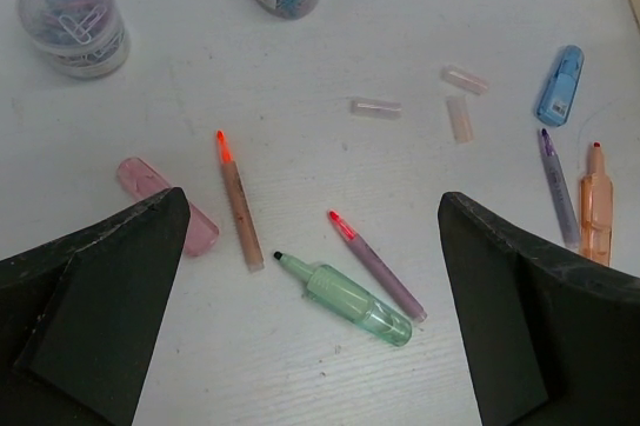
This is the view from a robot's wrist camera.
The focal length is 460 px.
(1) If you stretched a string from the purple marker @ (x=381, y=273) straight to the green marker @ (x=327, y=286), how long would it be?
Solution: 4.3 centimeters.
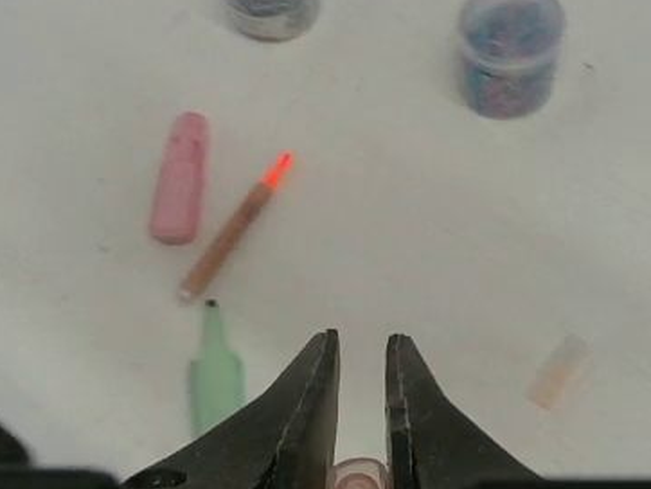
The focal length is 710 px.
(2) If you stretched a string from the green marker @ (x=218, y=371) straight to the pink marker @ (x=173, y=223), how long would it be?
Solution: 9.3 centimeters.
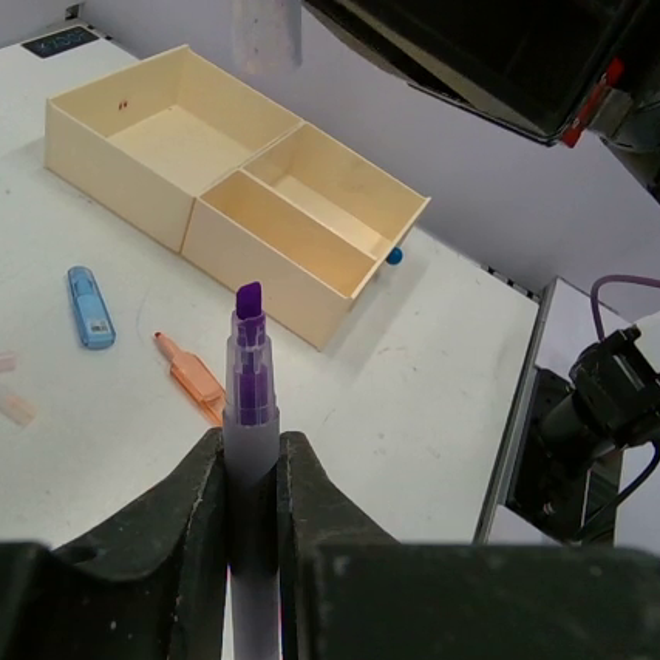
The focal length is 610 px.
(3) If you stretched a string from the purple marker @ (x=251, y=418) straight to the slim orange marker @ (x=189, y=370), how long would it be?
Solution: 38.8 centimeters.
